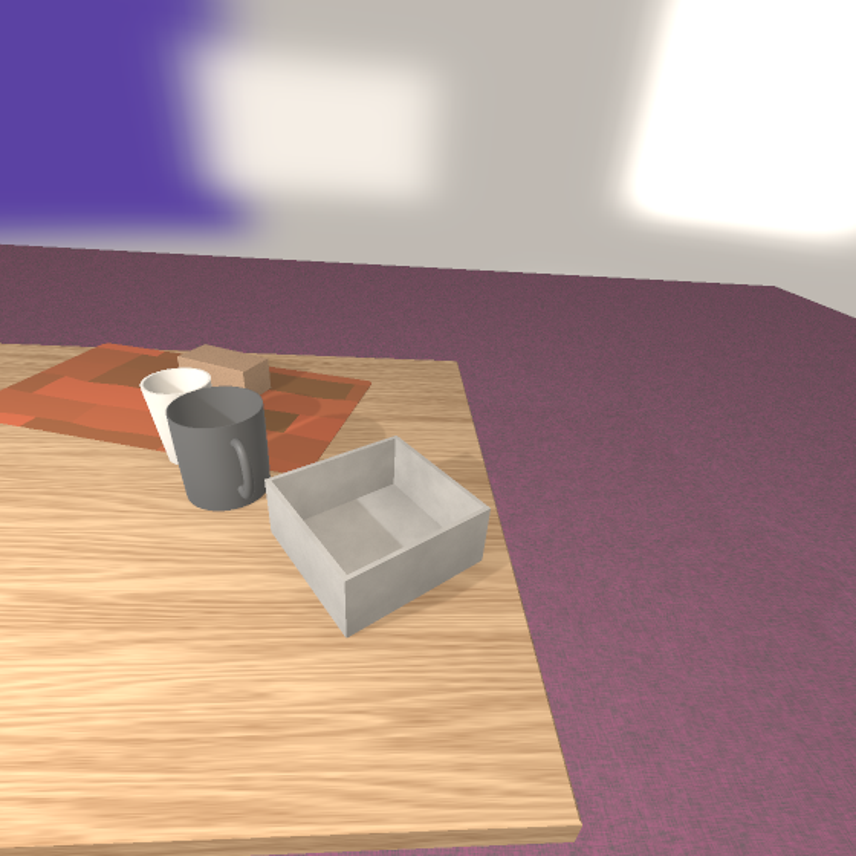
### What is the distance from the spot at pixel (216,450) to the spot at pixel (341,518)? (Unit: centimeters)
approx. 14.8 cm

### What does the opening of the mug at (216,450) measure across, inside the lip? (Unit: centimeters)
approx. 9.4 cm

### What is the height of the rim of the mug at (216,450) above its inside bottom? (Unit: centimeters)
approx. 10.3 cm

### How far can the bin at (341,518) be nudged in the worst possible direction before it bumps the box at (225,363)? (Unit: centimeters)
approx. 28.4 cm

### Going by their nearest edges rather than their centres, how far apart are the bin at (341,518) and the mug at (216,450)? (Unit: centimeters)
approx. 2.2 cm

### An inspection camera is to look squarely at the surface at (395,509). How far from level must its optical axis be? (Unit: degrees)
approx. 90°

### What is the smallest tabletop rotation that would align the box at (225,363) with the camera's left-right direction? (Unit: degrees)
approx. 20°

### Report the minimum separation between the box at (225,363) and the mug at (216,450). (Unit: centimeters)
approx. 15.9 cm

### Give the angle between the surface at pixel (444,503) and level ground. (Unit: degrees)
approx. 90°

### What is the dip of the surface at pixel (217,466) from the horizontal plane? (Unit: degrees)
approx. 89°

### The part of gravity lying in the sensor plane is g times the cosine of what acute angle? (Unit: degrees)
approx. 30°

